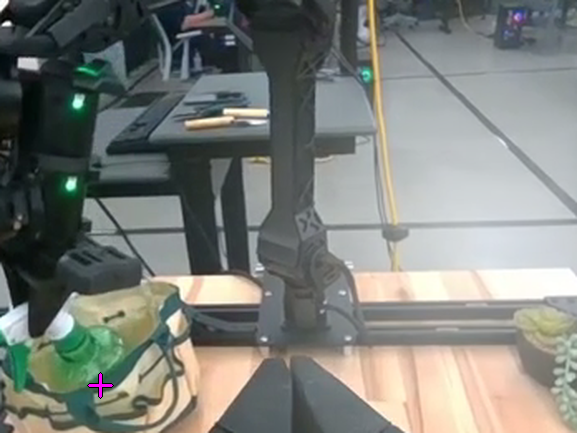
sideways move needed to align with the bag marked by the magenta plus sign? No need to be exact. left 133 mm
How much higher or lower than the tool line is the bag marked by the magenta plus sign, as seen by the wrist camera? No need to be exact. down 195 mm
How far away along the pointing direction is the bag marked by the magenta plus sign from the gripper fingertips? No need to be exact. 324 mm
